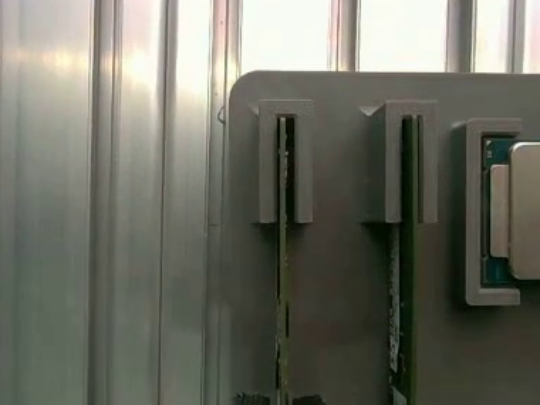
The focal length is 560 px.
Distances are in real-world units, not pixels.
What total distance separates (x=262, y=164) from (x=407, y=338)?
0.219ft

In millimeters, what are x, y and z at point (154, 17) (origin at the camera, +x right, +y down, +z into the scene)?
(-39, -62, 191)

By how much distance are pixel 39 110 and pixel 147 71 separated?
0.126ft

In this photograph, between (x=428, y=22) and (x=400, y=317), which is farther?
(x=428, y=22)

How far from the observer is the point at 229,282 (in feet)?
0.61

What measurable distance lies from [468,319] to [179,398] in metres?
0.10

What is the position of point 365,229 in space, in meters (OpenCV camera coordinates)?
(0.031, 0.009, 0.184)

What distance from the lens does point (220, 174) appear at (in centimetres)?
19.0

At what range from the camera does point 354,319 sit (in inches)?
7.17

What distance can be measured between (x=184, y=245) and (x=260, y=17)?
8.1 cm

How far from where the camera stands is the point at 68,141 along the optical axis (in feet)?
0.61

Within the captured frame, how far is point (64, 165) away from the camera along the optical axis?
7.37 inches

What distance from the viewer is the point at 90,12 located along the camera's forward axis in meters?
0.19

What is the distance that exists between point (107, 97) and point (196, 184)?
0.139 ft

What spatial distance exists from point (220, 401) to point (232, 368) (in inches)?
0.48

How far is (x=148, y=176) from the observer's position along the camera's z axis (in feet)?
0.62

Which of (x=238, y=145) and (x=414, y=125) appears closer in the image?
(x=414, y=125)

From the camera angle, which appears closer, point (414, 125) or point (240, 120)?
point (414, 125)

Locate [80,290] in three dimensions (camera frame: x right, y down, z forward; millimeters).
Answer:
(-64, 30, 186)

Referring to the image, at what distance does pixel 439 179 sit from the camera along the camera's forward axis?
0.18 m

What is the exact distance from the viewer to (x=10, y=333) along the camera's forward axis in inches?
7.24
